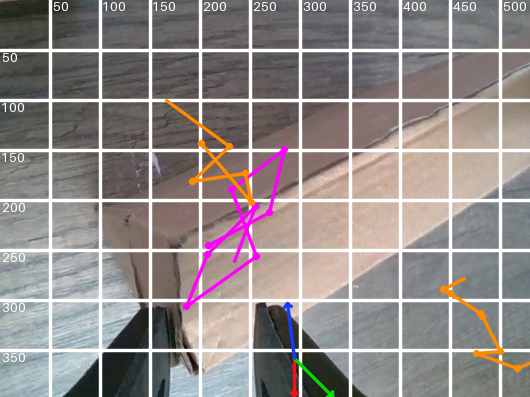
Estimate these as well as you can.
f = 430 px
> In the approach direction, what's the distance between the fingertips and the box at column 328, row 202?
50 millimetres
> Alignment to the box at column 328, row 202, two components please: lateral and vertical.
Right 37 millimetres, up 5 millimetres
